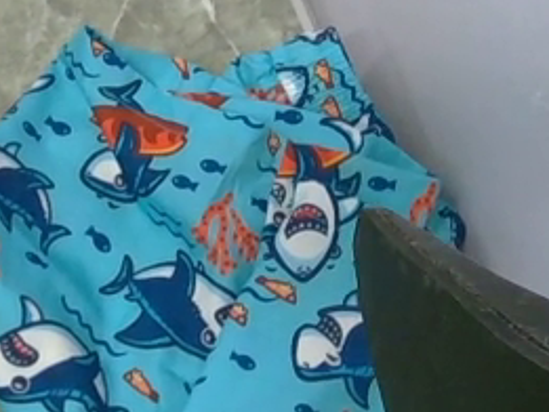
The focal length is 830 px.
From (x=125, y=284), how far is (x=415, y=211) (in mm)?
167

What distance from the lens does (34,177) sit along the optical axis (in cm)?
47.4

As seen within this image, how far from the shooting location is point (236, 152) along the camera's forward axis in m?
0.457

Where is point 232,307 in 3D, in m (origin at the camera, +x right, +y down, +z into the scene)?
(-0.023, 0.052, 0.437)

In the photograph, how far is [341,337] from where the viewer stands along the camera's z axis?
444 mm

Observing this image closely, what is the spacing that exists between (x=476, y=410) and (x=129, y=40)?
46.9cm

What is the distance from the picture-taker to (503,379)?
0.090 meters

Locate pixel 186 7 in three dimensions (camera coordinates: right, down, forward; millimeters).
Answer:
(-60, -135, 550)

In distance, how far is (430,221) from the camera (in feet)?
1.620

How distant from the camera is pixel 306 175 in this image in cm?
47.1

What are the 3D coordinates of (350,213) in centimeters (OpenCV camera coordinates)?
(3.9, 0.3, 45.2)

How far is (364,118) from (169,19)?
152 millimetres

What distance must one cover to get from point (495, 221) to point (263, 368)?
0.158m

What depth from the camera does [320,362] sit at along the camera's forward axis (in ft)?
1.432

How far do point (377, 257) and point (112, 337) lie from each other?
343 millimetres

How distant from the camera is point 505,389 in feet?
0.295

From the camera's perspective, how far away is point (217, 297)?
45.2cm

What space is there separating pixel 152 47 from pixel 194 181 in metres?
0.127
